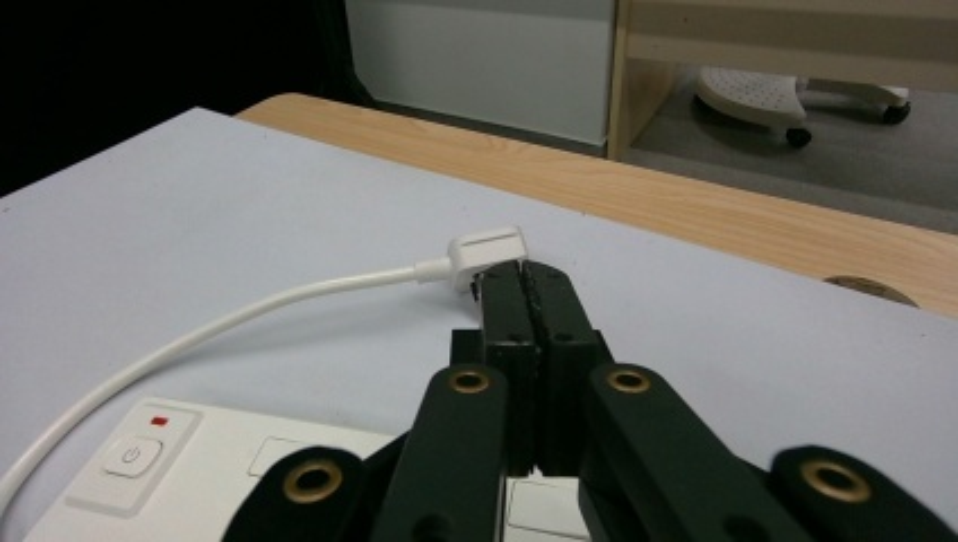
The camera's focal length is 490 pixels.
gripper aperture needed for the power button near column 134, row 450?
1.3 cm

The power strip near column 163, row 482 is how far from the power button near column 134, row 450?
1.9 cm

